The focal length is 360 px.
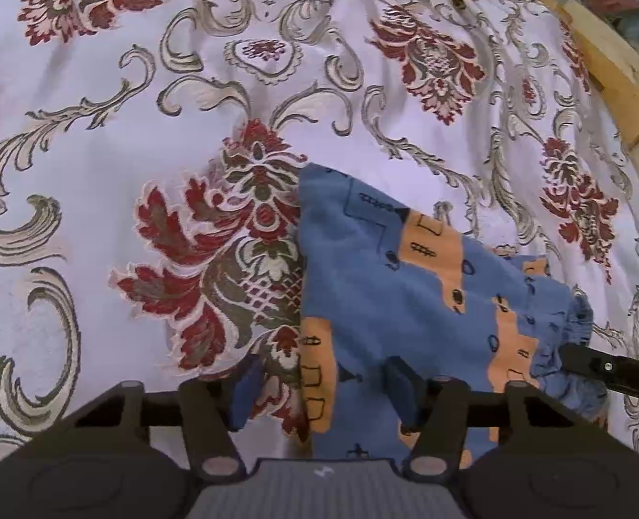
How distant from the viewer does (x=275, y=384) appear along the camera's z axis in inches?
6.16

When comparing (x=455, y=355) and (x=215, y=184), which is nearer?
(x=455, y=355)

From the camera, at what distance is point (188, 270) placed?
175 millimetres

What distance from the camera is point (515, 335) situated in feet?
0.600

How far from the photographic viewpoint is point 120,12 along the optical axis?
20.4 cm

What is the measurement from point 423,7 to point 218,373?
0.554 metres

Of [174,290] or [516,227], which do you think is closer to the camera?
[174,290]

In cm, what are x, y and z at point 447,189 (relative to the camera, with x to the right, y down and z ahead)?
(10.7, -6.0, 28.4)

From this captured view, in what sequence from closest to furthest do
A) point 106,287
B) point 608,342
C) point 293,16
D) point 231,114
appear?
point 106,287 < point 231,114 < point 608,342 < point 293,16

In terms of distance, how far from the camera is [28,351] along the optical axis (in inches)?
4.52

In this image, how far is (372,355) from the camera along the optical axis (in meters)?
0.158

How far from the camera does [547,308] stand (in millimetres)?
204

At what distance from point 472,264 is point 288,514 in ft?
0.595

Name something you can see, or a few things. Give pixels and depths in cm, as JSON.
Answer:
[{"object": "flowered bedspread", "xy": [129, 88], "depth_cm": 20.6}]

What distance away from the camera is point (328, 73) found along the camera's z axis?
0.278 metres

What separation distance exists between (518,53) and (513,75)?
0.078 meters

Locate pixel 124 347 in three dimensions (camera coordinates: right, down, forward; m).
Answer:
(-0.089, 0.039, 0.141)

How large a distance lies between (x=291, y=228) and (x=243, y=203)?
34mm
